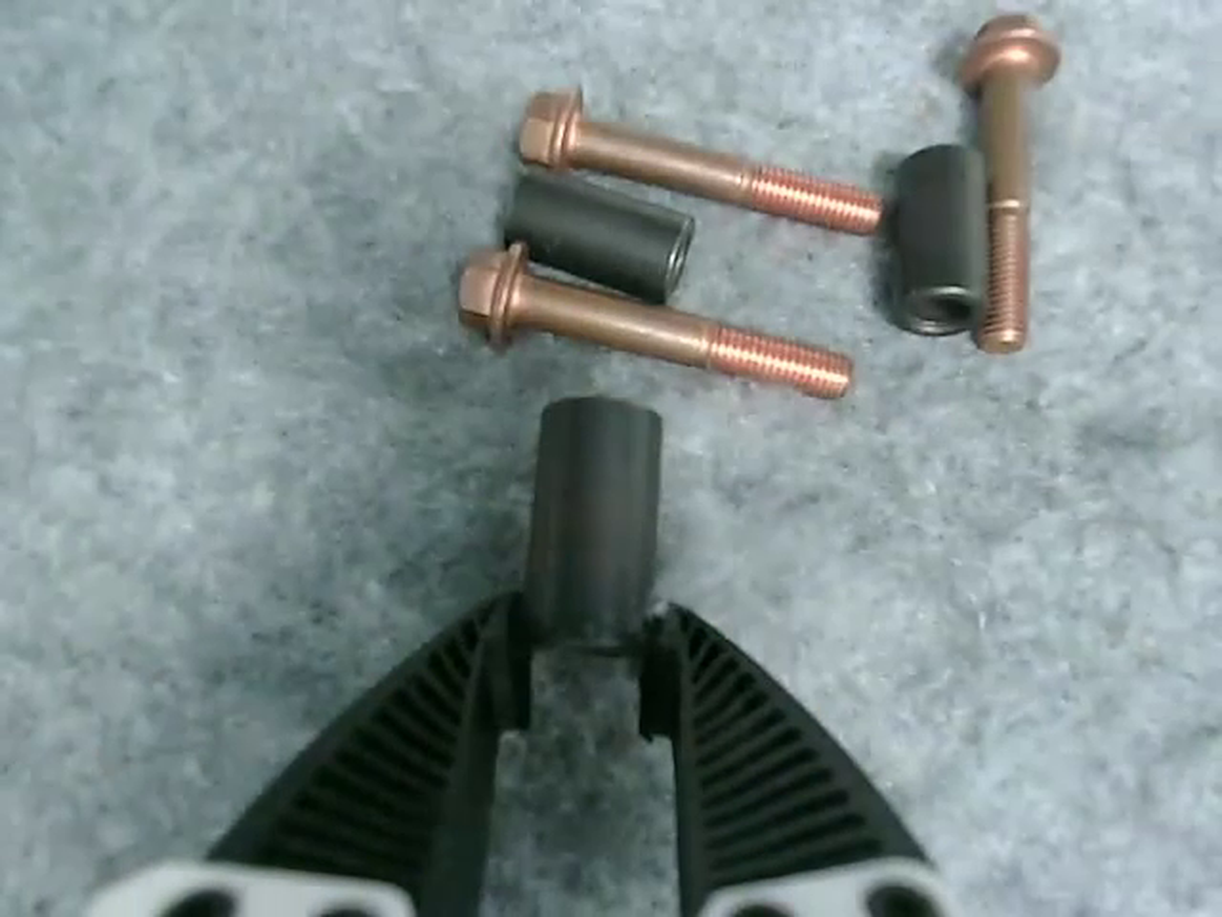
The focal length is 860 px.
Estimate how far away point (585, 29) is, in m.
0.19
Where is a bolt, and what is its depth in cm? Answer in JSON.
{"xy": [558, 138], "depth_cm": 16.8}
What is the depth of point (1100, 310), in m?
0.17
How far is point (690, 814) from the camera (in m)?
0.09
